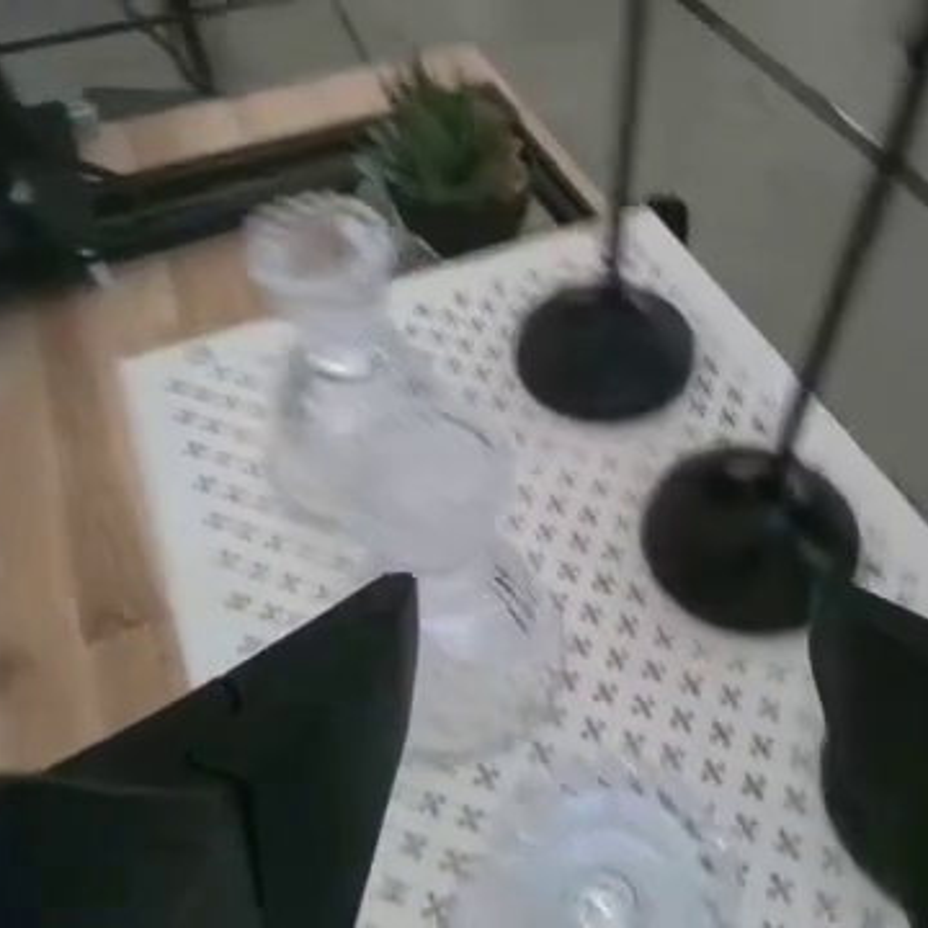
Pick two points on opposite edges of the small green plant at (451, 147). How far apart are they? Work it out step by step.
True size ≈ 6.9 cm
Edge pixels: (434, 201), (472, 88)
Apparent size = sqrt((472 - 434)^2 + (201 - 88)^2) = 119 px
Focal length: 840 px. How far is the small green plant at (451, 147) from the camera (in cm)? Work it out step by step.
Distance = focal length * true size / apparent size = 840 * 6.9 / 119 = 48.7 cm
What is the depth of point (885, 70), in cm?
235.4
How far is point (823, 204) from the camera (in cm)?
198.4
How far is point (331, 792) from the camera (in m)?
0.08
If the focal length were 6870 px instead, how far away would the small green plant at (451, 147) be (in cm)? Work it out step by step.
Distance = focal length * true size / apparent size = 6870 * 6.9 / 119 = 398.3 cm
